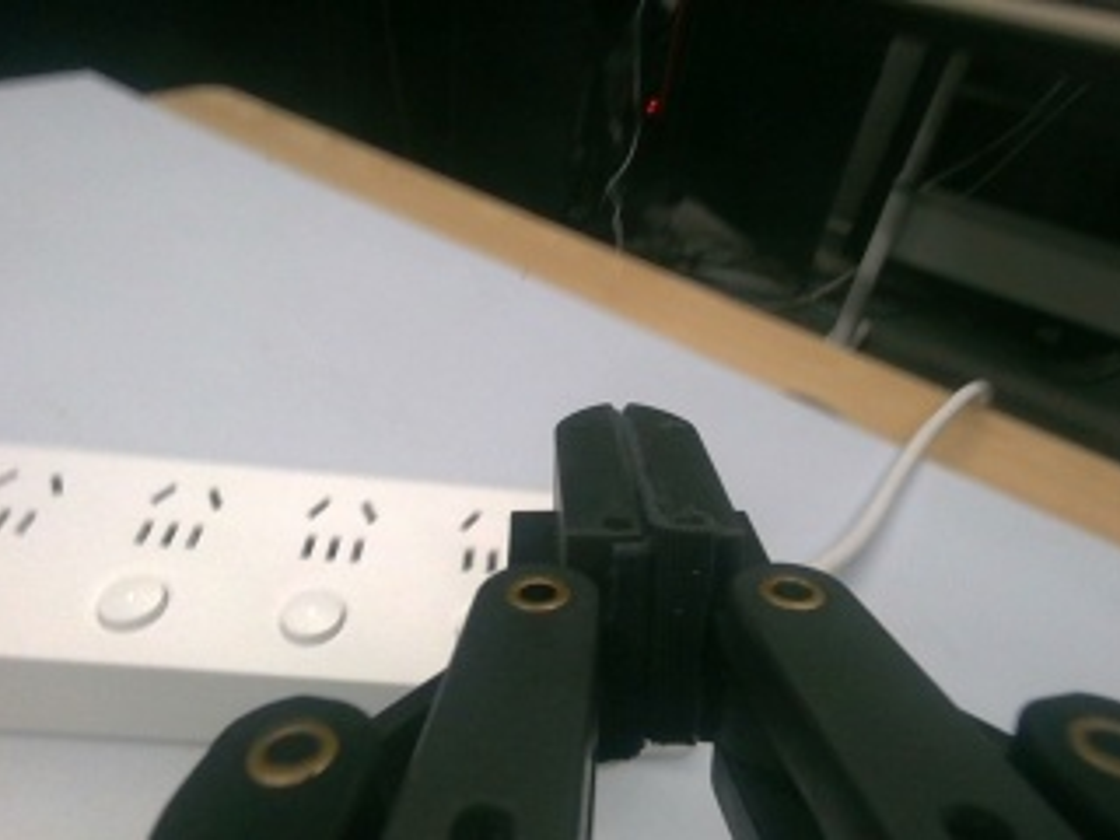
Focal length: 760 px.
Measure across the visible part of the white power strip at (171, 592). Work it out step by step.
Physical span ≈ 7.4 cm
Edge pixels: (162, 735), (180, 463)
Apparent span = √((180 - 162)² + (735 - 463)²) = 273 px
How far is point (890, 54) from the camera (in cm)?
163.3
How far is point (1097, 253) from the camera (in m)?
1.514
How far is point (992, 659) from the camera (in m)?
0.243
